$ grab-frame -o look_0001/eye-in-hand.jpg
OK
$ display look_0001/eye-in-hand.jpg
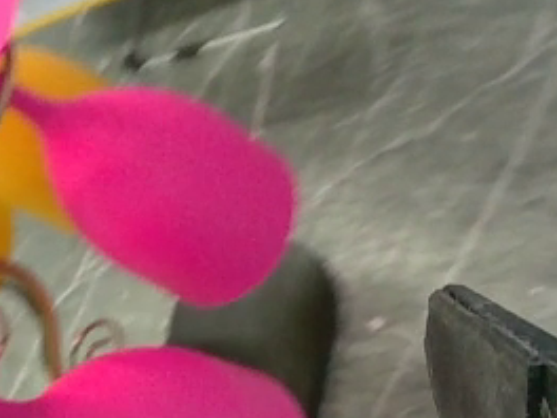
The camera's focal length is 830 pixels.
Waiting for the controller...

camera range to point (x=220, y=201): 0.335 m
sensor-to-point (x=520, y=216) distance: 0.503 m
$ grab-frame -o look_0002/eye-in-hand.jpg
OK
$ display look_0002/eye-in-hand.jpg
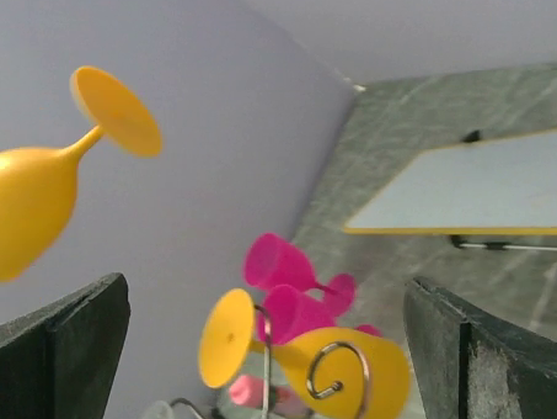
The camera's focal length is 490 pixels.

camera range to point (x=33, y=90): 0.730 m
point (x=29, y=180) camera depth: 0.344 m
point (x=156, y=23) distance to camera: 0.807 m
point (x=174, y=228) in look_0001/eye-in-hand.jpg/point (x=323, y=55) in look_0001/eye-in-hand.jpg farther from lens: Point (x=323, y=55) in look_0001/eye-in-hand.jpg
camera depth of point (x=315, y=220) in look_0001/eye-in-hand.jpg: 0.571 m
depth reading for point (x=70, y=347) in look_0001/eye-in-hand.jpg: 0.641 m
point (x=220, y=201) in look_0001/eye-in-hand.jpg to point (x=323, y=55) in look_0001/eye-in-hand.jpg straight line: 0.306 m
